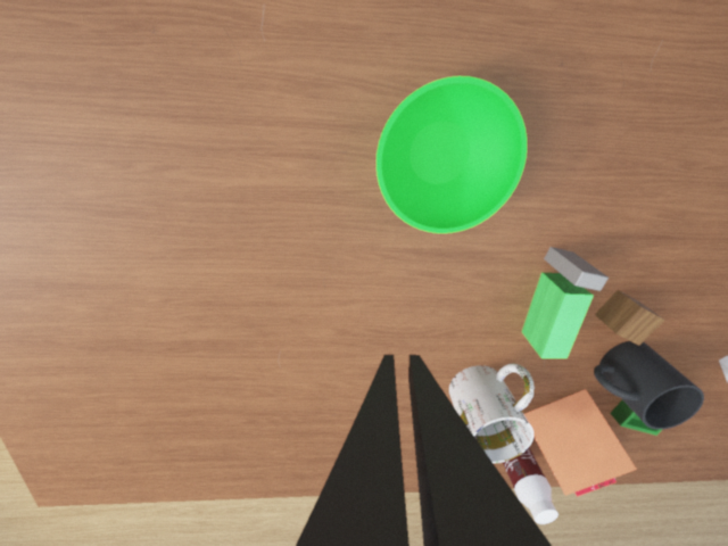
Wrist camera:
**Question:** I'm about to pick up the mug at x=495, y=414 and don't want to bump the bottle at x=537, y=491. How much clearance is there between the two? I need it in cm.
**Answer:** 9.1 centimeters.

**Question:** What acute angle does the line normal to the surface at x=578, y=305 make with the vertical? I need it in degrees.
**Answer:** 0 deg.

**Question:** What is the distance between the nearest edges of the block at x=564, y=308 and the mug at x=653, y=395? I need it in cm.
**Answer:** 6.9 centimeters.

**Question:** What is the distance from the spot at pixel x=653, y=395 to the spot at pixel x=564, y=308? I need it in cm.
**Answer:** 16.0 centimeters.

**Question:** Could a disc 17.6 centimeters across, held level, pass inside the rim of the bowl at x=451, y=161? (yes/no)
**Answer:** No.

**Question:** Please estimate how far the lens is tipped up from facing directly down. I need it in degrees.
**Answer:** 28 deg.

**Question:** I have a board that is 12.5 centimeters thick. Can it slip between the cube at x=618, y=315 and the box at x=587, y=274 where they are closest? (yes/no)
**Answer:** No.

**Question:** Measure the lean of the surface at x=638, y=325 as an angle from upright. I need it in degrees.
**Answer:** 90 deg.

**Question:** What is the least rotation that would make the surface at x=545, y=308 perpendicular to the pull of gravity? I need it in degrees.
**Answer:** 90 deg.

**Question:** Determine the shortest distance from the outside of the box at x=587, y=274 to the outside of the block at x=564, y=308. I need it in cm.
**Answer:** 1.2 centimeters.

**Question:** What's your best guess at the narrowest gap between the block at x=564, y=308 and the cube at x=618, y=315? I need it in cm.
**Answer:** 5.7 centimeters.

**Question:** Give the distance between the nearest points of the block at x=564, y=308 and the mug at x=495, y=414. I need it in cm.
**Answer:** 2.4 centimeters.

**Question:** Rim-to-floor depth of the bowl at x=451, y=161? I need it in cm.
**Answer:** 4.0 centimeters.

